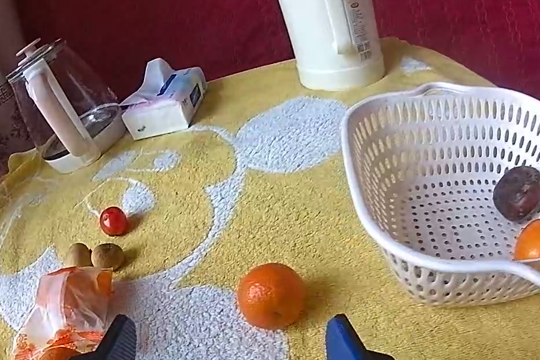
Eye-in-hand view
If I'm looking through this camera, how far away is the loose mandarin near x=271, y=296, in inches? around 7.5in
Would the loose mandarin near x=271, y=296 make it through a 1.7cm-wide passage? no
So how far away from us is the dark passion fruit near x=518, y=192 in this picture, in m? around 0.177m
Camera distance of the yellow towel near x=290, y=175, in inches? around 12.4in
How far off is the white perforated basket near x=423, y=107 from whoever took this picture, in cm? around 22.2cm
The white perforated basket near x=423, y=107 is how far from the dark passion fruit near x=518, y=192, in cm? around 9.3cm
